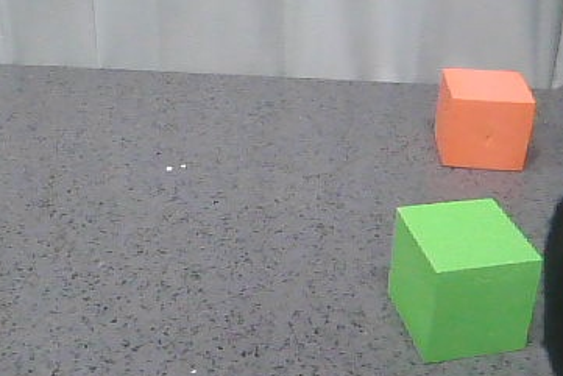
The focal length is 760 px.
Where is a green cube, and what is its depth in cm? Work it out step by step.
Pixel: (465, 266)
Endpoints: (457, 201), (472, 354)
Span in the image = √((472 − 457)² + (354 − 201)²) = 154 px
Actual span ≈ 8.4 cm
Depth = focal length × actual span / span in the image = 760 × 8.4 / 154 = 41.5 cm
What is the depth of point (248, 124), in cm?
66.1
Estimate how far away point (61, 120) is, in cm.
65.4
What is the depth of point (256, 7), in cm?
72.8
